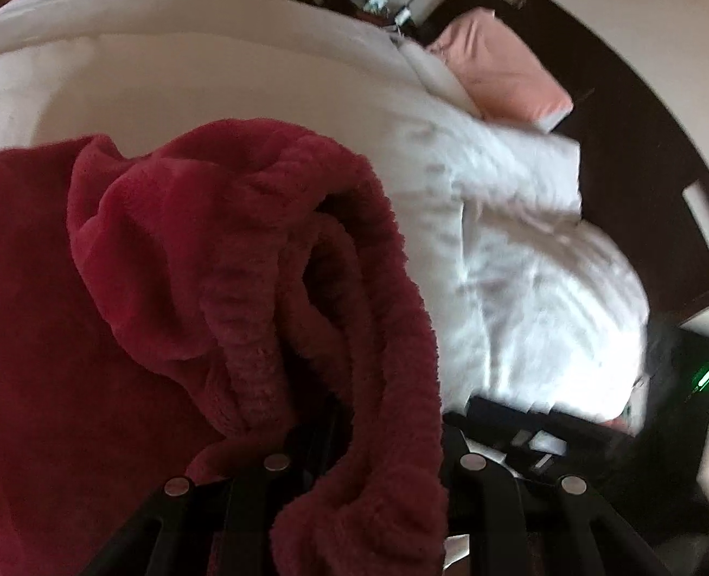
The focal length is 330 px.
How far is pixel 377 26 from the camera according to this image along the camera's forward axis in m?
1.377

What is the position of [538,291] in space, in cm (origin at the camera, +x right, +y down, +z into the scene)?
(28.8, 0.2, 47.4)

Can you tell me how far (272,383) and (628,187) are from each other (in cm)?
127.6

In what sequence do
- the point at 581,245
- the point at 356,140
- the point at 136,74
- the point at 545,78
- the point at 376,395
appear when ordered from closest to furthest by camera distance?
the point at 376,395, the point at 136,74, the point at 356,140, the point at 581,245, the point at 545,78

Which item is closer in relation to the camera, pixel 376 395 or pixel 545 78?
pixel 376 395

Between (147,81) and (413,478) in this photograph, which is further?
(147,81)

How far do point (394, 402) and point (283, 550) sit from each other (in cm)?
4.5

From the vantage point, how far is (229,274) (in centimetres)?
8.6

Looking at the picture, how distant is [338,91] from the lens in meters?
0.437

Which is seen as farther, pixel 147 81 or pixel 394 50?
pixel 394 50

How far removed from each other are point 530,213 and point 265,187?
0.749 metres

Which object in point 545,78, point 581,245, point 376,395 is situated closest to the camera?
point 376,395

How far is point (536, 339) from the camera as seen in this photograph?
438mm

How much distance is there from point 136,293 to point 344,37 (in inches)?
52.34

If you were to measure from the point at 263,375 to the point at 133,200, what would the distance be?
0.244 feet

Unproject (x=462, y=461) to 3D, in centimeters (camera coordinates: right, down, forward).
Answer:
(2.7, 4.4, 7.4)

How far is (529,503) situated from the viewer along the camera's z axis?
0.194 feet

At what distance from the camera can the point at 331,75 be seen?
0.450m

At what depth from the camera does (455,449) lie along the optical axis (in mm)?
80

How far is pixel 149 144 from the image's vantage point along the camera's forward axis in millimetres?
246

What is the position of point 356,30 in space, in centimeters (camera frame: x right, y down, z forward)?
(-1.3, -113.1, 115.2)

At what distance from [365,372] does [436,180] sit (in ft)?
1.496

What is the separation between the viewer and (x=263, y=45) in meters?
0.397
